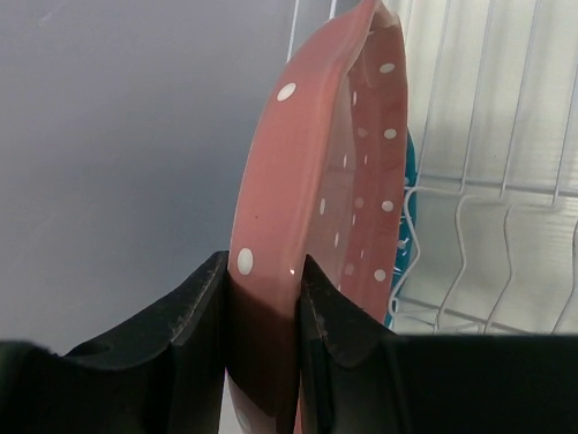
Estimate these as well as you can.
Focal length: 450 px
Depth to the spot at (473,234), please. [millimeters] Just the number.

340

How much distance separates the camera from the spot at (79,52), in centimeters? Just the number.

24.0

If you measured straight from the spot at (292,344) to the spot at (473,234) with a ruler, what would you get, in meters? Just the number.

0.269

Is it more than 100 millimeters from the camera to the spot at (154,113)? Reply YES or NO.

YES

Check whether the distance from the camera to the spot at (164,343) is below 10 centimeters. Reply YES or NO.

YES

